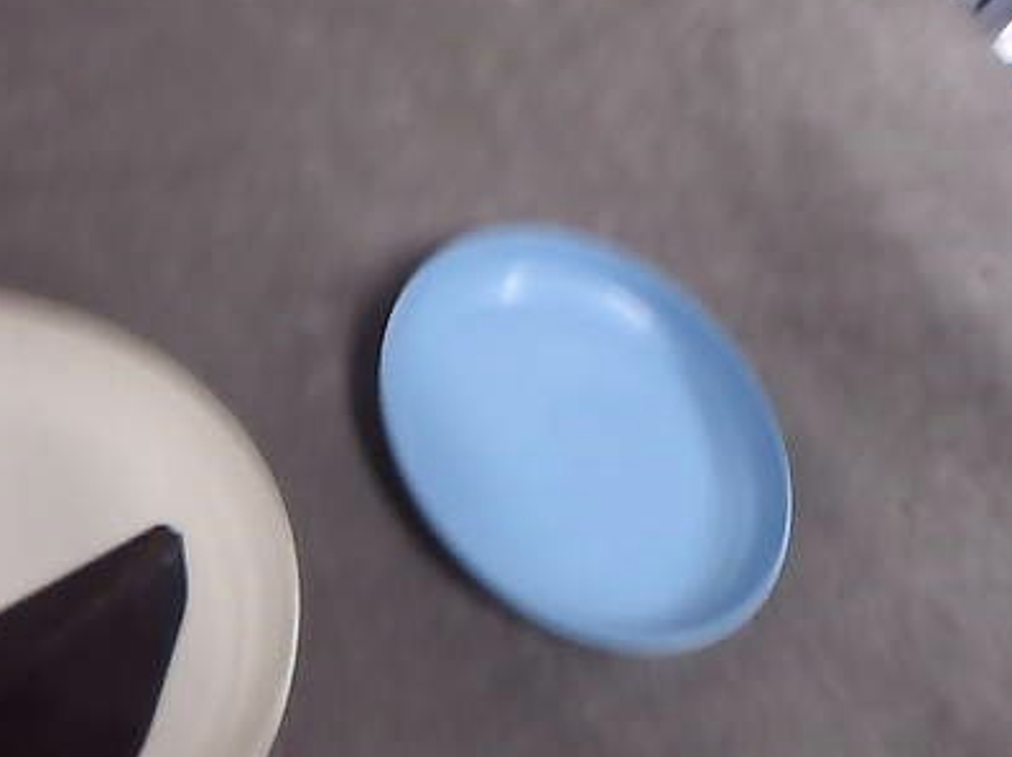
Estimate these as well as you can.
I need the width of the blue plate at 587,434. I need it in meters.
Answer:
Approximately 0.199 meters.
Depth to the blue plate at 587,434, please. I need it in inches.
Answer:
It's 20.0 inches away.
